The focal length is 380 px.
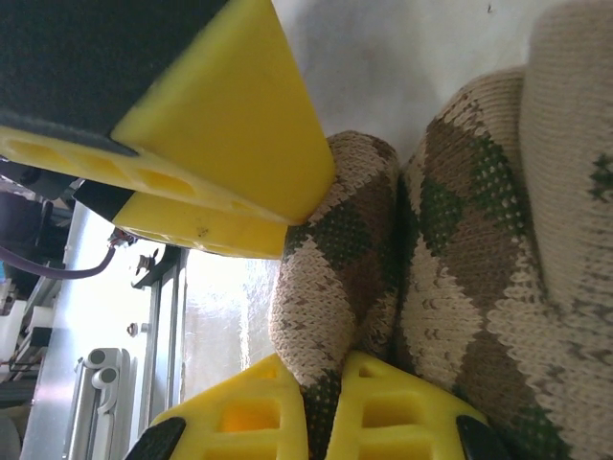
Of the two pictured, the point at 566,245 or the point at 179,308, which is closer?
the point at 566,245

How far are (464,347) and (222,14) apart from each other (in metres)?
0.070

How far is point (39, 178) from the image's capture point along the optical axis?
111 mm

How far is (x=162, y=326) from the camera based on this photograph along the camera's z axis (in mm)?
238

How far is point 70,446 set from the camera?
23.3cm

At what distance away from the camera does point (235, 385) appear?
0.245 feet

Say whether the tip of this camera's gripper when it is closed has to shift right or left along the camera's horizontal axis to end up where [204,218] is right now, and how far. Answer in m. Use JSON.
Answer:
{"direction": "left", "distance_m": 0.033}

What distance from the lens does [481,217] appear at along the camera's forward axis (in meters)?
0.069

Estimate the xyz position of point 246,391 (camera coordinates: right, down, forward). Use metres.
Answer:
(-0.012, 0.030, 0.073)

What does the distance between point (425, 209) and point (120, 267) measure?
0.336 meters

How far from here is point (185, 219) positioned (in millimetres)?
120

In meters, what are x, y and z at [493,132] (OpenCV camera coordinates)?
(0.033, -0.018, 0.067)

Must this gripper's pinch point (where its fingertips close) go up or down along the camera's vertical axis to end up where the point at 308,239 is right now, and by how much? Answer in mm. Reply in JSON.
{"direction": "up", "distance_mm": 34}

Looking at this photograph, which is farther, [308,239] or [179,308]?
[179,308]

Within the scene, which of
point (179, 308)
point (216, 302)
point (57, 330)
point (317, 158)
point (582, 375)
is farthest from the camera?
point (57, 330)

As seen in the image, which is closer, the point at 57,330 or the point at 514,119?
the point at 514,119

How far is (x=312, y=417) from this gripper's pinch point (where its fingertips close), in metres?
0.027

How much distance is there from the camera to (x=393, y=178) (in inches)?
3.46

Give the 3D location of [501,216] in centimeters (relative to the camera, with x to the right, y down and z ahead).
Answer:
(3.4, -0.3, 6.5)

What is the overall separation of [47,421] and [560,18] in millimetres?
614

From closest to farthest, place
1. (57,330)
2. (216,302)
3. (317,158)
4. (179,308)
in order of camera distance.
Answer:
(317,158), (216,302), (179,308), (57,330)

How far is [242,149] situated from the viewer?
2.46 inches

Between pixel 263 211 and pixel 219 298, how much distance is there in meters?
0.123

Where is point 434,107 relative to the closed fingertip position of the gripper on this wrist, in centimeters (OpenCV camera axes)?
(3.6, -7.2, 1.6)

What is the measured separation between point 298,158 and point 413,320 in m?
0.043

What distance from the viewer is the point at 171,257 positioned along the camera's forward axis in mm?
242

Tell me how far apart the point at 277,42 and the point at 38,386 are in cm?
73.0
